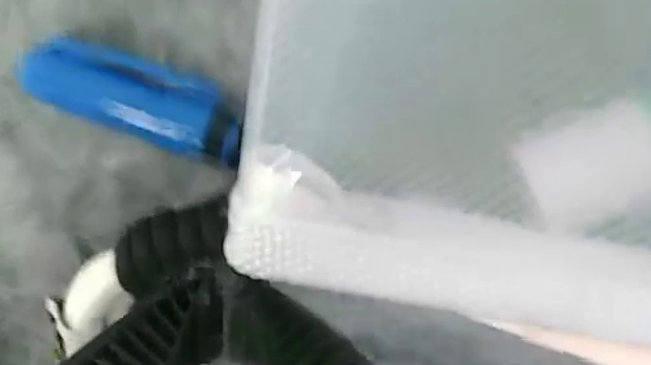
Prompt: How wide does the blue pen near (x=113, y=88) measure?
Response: 1.6 cm

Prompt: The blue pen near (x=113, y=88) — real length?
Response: 4.8 cm

